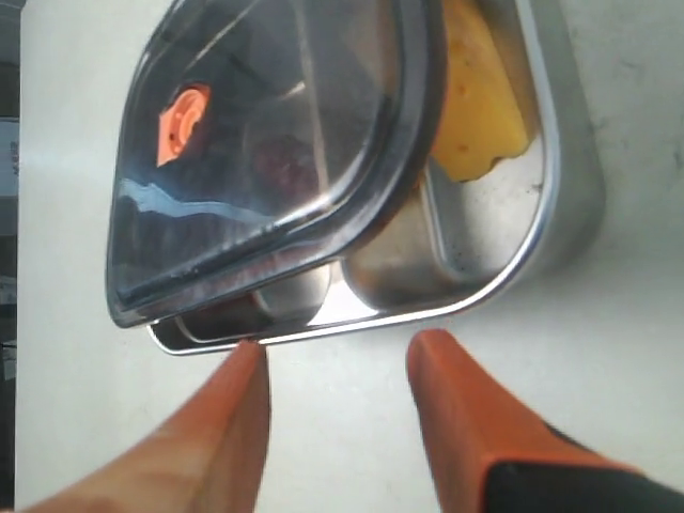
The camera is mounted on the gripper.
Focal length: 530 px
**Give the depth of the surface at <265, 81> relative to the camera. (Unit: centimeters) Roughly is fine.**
I'd estimate 17 centimeters.

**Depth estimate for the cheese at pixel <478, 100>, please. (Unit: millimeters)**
Looks like 178 millimeters.

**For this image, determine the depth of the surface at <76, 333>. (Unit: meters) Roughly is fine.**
The surface at <76, 333> sits about 0.52 meters away.

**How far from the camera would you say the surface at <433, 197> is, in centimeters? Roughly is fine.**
21 centimeters, roughly.

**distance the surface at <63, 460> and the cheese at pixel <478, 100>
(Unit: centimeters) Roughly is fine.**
Estimated: 54 centimeters.

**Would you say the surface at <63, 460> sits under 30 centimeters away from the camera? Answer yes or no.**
No.

